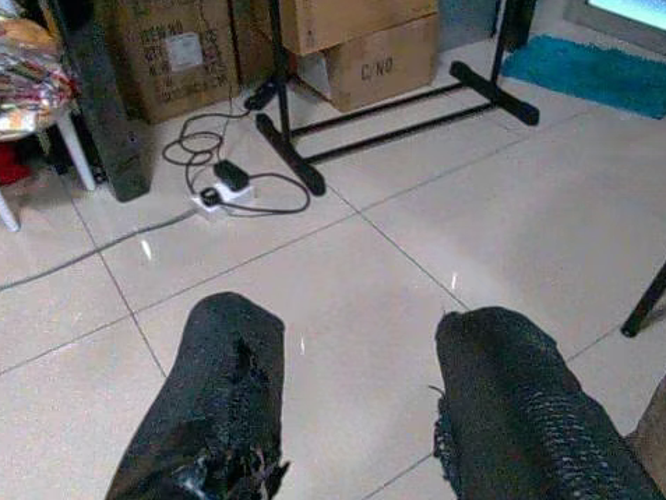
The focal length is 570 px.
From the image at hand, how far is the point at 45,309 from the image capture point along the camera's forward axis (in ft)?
3.584

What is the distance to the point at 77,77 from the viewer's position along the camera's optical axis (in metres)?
1.144

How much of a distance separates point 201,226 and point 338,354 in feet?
1.487

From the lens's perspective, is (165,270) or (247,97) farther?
(247,97)

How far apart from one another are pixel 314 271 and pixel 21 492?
2.052 ft

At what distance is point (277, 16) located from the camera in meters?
1.190

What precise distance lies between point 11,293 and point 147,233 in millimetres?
295

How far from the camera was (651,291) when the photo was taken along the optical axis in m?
0.917

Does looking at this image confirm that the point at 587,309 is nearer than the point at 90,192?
Yes

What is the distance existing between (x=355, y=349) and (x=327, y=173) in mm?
507

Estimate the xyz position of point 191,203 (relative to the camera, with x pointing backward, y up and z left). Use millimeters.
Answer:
(-1295, 107, 322)

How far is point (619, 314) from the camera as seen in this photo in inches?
40.43

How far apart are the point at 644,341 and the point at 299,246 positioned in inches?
26.14

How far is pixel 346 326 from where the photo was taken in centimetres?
103.5

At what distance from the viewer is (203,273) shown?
1.143 m

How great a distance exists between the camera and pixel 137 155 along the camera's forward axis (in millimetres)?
1285

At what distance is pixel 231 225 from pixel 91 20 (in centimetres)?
48.5

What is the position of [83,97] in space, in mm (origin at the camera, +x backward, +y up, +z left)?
(-1166, 316, 517)

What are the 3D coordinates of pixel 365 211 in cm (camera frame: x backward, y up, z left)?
(-125.6, 8.4, -7.2)

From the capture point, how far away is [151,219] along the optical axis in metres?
1.264

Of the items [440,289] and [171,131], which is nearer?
[440,289]
